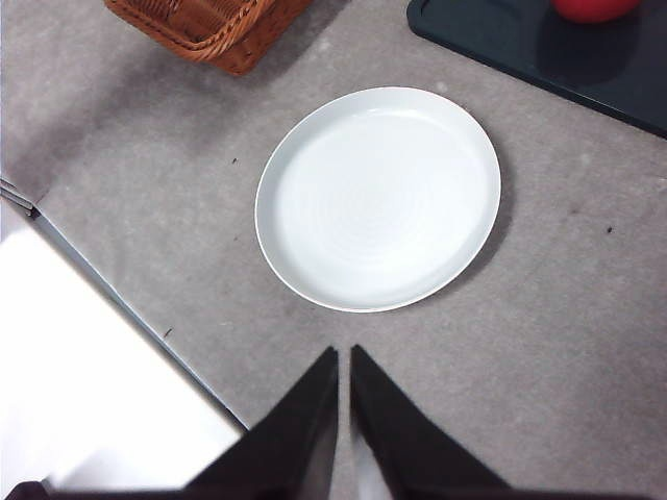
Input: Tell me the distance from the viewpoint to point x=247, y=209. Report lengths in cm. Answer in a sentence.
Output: Point x=247, y=209 is at a depth of 39.9 centimeters.
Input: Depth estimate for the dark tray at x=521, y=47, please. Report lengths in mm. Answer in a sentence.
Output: Relative to the camera, the dark tray at x=521, y=47 sits at a depth of 374 millimeters.
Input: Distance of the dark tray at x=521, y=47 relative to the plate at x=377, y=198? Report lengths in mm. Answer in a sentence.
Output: Measured point to point, the plate at x=377, y=198 and the dark tray at x=521, y=47 are 167 millimeters apart.
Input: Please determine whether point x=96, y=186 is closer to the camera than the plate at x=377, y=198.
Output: no
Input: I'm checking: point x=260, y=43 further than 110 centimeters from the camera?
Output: no
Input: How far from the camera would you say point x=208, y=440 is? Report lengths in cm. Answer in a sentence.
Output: From the viewpoint of this photo, point x=208, y=440 is 33.5 centimeters away.
